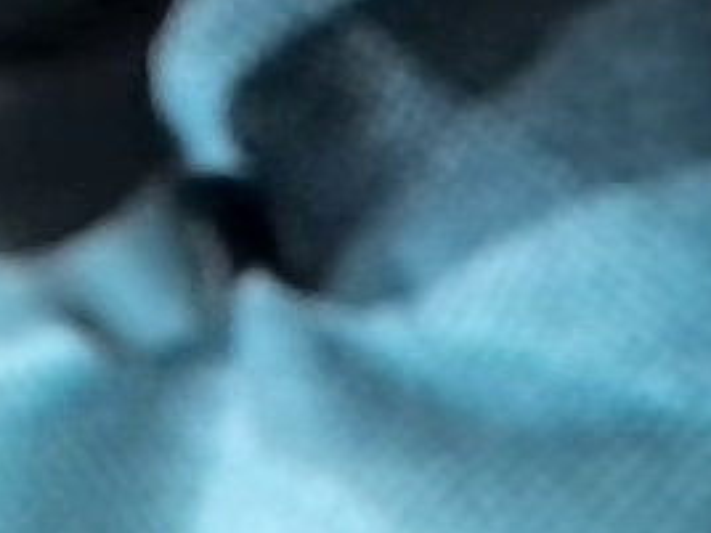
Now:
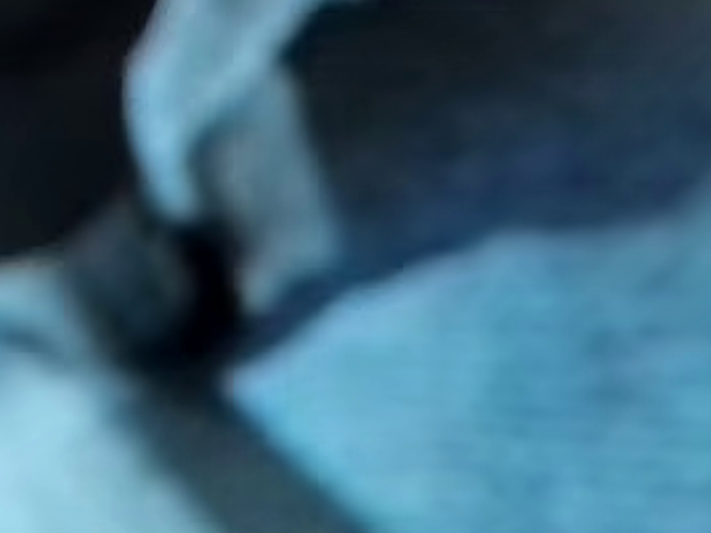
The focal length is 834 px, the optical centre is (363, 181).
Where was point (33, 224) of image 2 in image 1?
on the gripper
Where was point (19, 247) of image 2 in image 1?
on the gripper
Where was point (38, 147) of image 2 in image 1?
on the gripper
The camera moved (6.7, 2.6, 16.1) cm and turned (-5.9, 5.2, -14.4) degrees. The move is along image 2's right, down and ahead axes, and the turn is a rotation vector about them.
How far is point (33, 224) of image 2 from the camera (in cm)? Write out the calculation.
Match in image 1: it moves with the camera, so can't triangulate
Estimated depth: about 8.8 cm
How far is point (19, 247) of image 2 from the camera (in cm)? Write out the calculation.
Match in image 1: it moves with the camera, so can't triangulate
Estimated depth: about 9.0 cm
